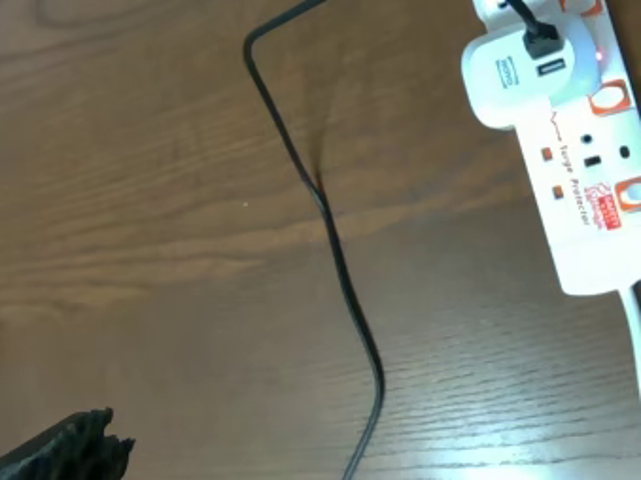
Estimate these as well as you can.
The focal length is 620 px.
[INFO] the white adapter @ (570, 112) side relative to gripper (left/right): Right.
[INFO] fingertips to the white adapter @ (570, 112) along approach axis: 25.4 cm.
